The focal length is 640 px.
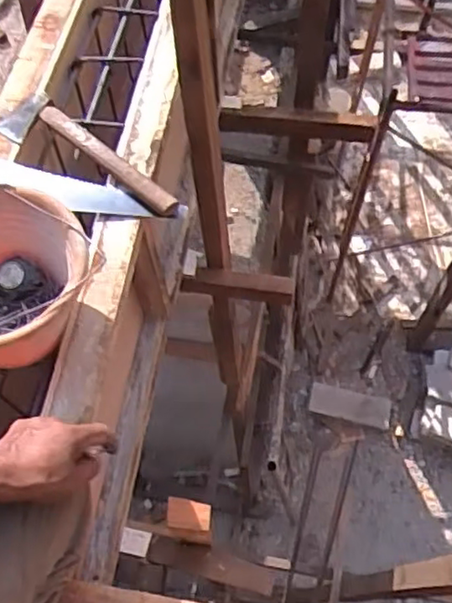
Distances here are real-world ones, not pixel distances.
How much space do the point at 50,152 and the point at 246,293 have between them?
21.13 inches

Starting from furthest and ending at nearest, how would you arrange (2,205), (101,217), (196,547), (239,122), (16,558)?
1. (239,122)
2. (196,547)
3. (101,217)
4. (2,205)
5. (16,558)

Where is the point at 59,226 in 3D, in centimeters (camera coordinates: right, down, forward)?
(-22.7, -10.2, 85.5)

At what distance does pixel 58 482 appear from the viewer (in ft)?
1.994

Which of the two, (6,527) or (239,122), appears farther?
(239,122)

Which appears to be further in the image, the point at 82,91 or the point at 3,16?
the point at 3,16

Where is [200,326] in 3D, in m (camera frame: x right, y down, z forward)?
(-0.093, 0.089, 2.257)

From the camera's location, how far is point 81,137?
3.295ft

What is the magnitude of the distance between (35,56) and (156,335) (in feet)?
1.823

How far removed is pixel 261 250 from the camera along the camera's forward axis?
2.083 meters

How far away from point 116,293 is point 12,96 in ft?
1.406

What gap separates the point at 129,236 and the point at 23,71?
1.265ft

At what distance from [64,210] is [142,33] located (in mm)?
849

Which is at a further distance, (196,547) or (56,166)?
(196,547)

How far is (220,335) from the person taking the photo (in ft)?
5.757

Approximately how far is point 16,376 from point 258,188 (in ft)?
4.213

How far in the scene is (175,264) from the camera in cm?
133.2

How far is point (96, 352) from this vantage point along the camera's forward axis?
0.854 metres

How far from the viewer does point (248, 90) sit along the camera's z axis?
2.403 metres

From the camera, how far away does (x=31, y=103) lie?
1.042 metres

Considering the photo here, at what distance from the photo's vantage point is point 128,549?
3.667 ft

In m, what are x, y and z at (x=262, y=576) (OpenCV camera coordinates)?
(0.061, 0.472, 1.096)

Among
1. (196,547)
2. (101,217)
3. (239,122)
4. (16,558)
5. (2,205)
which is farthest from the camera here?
(239,122)
